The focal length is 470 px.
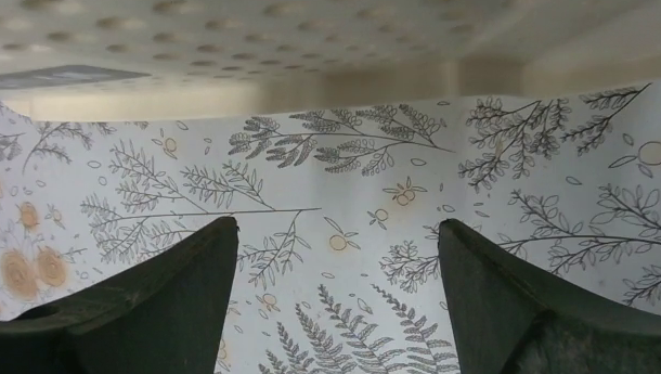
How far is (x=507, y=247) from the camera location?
0.640ft

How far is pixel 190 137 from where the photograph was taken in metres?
0.250

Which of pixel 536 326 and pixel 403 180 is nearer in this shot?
pixel 536 326

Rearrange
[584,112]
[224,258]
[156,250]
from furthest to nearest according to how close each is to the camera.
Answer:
[156,250], [584,112], [224,258]

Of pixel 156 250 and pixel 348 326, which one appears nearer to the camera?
pixel 348 326

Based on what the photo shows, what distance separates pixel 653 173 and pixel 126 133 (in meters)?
0.257

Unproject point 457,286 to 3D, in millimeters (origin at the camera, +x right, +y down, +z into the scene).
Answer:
(34, 27, 126)

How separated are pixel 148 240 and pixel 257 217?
0.269 feet

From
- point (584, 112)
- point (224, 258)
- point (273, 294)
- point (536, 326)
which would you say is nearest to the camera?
point (536, 326)

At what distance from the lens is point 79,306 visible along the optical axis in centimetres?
8.1

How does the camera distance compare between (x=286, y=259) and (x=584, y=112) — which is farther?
(x=286, y=259)

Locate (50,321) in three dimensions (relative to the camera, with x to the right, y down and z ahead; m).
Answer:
(-0.042, 0.020, 0.071)

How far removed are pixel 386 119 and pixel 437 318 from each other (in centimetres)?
9.4

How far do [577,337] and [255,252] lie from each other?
20.3 cm

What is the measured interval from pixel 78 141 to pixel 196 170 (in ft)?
0.295

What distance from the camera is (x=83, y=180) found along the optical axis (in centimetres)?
29.3

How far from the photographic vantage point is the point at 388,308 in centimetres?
22.6

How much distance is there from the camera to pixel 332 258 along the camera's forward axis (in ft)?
0.763

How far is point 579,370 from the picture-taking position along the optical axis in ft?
0.206

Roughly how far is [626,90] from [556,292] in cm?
11.2

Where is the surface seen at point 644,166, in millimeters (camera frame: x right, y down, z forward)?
(114, -7, 167)

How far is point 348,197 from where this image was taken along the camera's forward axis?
22.0 cm

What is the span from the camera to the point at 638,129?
16.5cm
